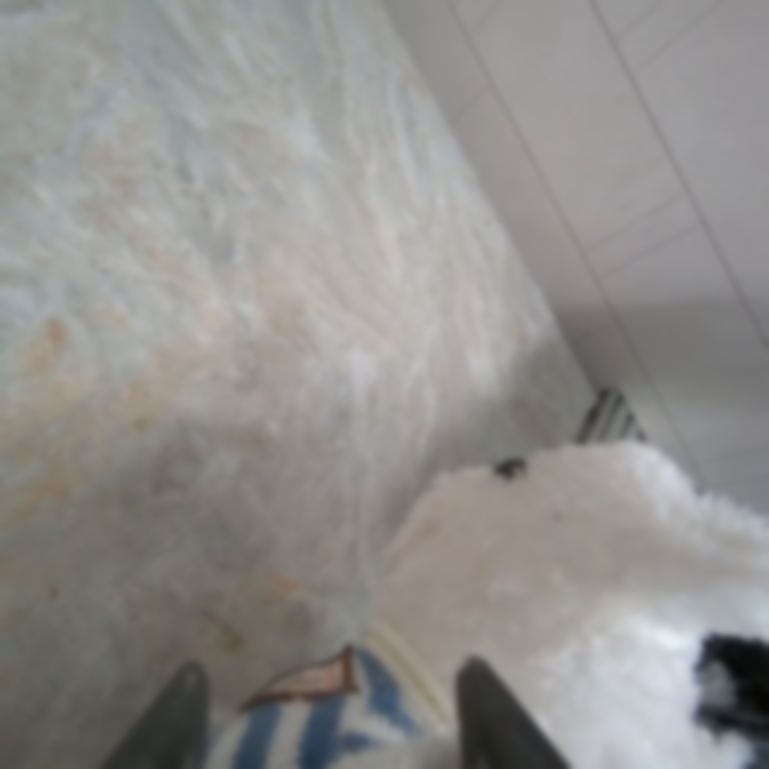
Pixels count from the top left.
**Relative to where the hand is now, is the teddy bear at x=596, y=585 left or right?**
Right!

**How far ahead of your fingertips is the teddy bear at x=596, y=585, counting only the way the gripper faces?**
The teddy bear at x=596, y=585 is 31 mm ahead.

